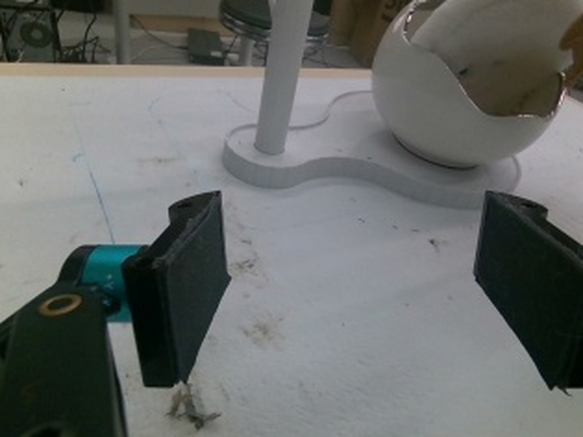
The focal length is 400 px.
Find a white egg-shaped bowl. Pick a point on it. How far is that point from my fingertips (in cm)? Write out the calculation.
Where the fingertips would meet: at (351, 241), depth: about 11.4 cm
White egg-shaped bowl: at (465, 95), depth: about 24.7 cm
Ahead = object depth - fingertip depth = 24.7 - 11.4 = 13.3 cm
Right of the fingertips: about 8.2 cm
Down from the fingertips: about -8.1 cm
Distance = sqrt(ahead^2 + right^2 + down^2) = sqrt(13.3^2 + 8.2^2 + (-8.1)^2) = 17.6 cm
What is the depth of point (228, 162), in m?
0.261
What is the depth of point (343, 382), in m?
0.164
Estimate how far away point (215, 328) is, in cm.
17.0
